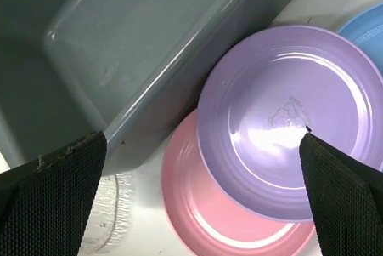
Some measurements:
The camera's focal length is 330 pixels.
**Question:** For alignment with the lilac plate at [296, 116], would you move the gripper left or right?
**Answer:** right

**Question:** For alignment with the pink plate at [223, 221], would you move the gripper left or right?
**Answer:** right

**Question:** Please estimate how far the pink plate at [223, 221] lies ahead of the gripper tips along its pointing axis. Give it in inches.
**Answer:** 2.4 inches

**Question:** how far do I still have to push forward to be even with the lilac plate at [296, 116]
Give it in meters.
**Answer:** 0.131 meters

